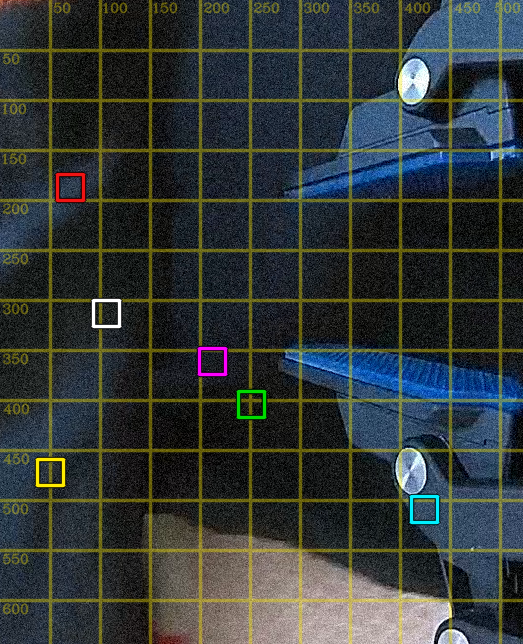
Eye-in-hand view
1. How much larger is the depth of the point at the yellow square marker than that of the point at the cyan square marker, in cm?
4.2cm
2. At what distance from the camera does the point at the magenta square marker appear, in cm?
15.2cm
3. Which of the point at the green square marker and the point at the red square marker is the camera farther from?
The point at the green square marker
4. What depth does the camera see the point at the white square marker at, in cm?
11.9cm
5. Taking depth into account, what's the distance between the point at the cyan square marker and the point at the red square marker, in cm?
8.8cm
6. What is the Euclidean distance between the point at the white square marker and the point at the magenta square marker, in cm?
4.0cm
